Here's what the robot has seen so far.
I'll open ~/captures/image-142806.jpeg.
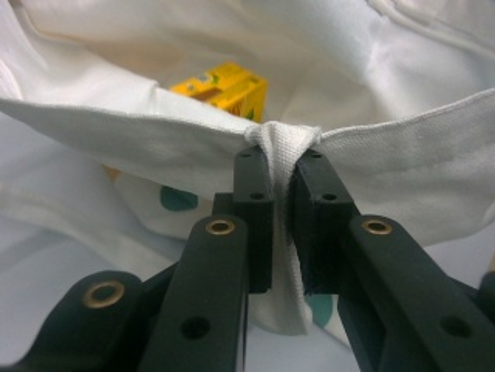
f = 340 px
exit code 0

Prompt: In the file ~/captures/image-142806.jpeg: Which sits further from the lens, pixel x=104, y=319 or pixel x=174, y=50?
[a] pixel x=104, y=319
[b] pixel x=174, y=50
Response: b

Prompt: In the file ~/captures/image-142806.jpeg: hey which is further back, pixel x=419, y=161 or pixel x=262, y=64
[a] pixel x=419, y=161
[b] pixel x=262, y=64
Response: b

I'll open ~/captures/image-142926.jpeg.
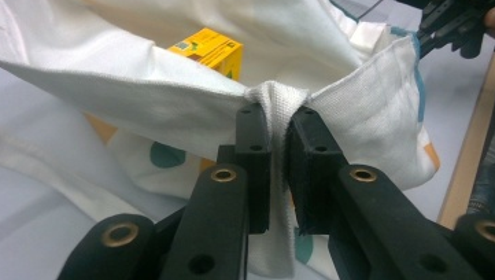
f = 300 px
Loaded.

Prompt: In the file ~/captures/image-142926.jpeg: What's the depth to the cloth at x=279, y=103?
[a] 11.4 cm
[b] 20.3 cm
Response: a

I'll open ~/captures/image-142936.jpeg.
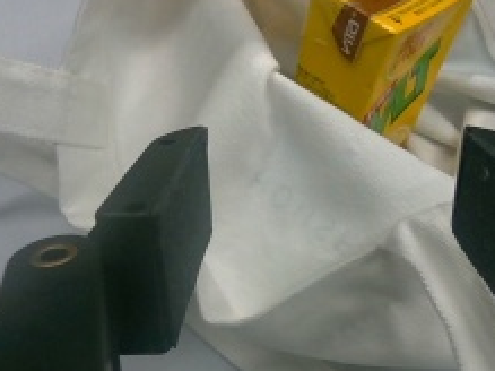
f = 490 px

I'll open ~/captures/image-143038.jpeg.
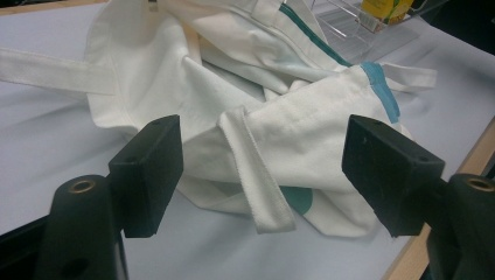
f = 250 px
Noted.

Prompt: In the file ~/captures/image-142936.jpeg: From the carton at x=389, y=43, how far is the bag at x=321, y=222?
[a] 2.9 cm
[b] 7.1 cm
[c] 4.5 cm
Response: b

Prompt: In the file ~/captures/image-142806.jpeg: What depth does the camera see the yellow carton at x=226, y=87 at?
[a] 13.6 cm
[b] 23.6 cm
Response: b

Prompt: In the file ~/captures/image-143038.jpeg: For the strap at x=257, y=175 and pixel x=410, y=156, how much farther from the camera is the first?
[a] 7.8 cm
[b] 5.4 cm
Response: a

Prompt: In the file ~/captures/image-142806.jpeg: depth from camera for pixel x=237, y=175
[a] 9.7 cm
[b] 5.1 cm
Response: a

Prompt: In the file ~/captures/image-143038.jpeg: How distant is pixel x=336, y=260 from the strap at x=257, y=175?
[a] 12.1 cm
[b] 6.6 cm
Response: a

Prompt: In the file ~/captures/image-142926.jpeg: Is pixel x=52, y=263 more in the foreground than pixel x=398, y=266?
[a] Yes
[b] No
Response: b

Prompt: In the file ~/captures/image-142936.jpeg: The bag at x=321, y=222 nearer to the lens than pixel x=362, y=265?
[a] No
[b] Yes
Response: a

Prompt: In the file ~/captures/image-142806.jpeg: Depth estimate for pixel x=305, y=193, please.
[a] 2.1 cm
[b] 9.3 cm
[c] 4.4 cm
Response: b

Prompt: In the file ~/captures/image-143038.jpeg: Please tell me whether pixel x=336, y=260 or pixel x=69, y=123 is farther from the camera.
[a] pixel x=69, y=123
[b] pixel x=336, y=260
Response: a

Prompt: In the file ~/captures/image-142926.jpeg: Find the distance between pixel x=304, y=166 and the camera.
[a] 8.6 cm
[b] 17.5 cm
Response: a

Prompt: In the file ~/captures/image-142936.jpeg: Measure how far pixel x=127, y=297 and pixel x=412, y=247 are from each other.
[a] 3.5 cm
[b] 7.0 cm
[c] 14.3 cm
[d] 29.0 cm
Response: b

